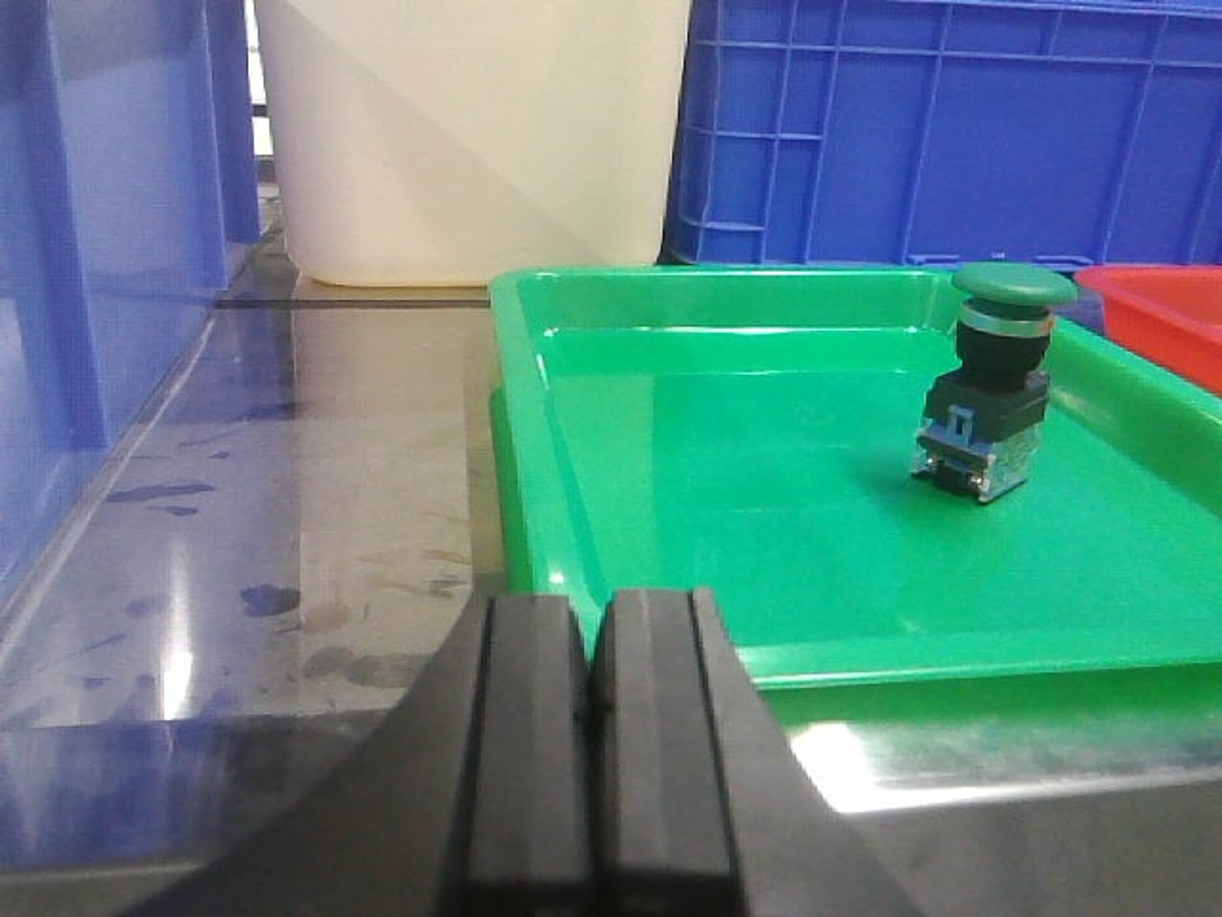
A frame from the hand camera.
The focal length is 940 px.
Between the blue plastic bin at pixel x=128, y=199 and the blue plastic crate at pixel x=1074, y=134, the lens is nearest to the blue plastic bin.
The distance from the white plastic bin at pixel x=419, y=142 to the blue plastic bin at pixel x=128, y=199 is 0.184 meters.
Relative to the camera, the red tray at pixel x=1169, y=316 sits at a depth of 0.447 meters.
